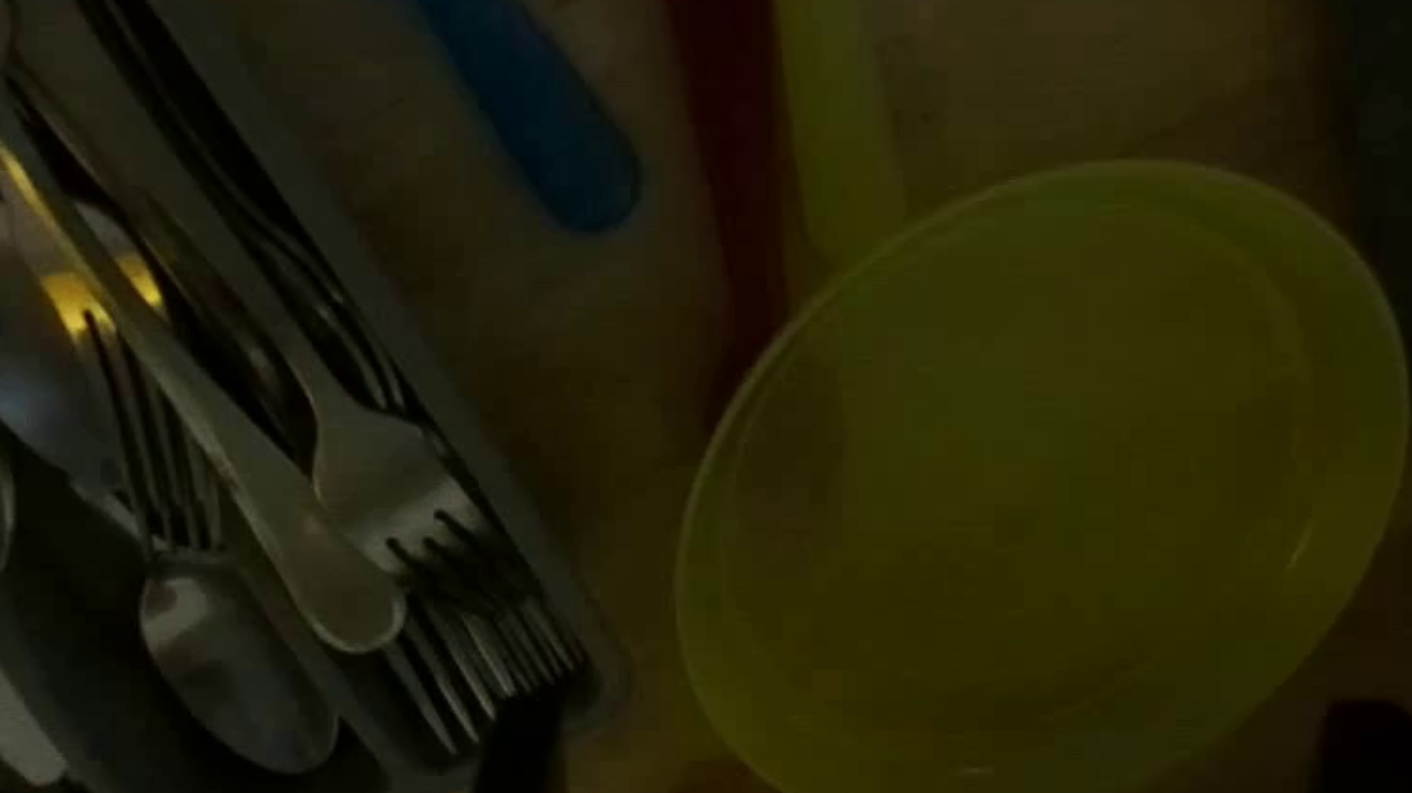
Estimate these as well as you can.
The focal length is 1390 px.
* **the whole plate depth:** 35.6 cm
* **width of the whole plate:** 18.5 cm
